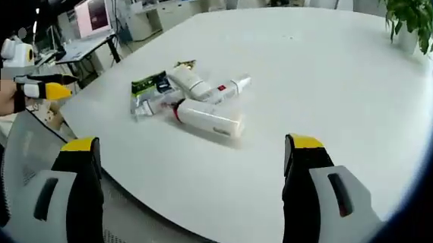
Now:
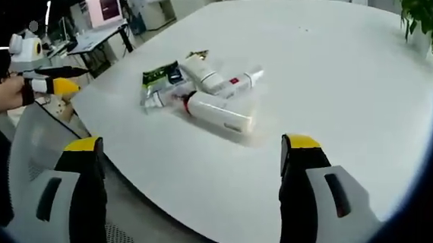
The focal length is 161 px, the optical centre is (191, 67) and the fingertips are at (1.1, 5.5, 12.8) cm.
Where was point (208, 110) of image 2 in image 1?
[197, 116]
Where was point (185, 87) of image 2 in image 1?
[174, 96]
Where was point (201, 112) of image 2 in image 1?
[190, 119]
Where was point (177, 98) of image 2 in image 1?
[166, 106]
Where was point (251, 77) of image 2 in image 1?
[238, 84]
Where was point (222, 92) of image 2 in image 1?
[210, 99]
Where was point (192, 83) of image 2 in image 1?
[181, 91]
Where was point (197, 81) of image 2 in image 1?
[185, 90]
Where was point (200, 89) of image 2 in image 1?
[188, 97]
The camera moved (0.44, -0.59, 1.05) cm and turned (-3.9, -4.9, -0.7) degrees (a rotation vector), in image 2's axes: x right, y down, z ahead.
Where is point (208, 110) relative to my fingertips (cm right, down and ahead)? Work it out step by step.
In image 1: (197, 116)
Lens distortion: small
Corrected for the turn = (197, 116) rotated by (3.9, 4.9, 0.7) degrees = (210, 105)
Disparity in y = 105 - 110 = -5 px, too small to triangulate
Estimated depth ≈ 25.8 cm
Right of the camera = (x - centre x) · depth / focal length = (208 - 191) · 25.8 / 161 = 2.7 cm
Down from the camera = (y - centre y) · depth / focal length = (110 - 67) · 25.8 / 161 = 6.9 cm
Offset = (right, down, depth) - fingertips = (2.7, 6.9, 25.8) - (1.1, 5.5, 12.8) = (1.6, 1.4, 13.0) cm
Would the fingertips close on that exact spot? no
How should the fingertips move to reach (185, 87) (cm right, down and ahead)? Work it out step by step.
In image 1: (174, 96)
Lens distortion: small
Corrected for the turn = (174, 96) rotated by (3.9, 4.9, 0.7) degrees = (188, 85)
Disparity in x = 188 - 185 = 3 px, too small to triangulate
Estimated depth ≈ 34.5 cm
Right of the camera = (x - centre x) · depth / focal length = (185 - 191) · 34.5 / 161 = -1.3 cm
Down from the camera = (y - centre y) · depth / focal length = (87 - 67) · 34.5 / 161 = 4.3 cm
Offset = (right, down, depth) - fingertips = (-1.3, 4.3, 34.5) - (1.1, 5.5, 12.8) = (-2.4, -1.2, 21.7) cm
Would the fingertips close on that exact spot? no
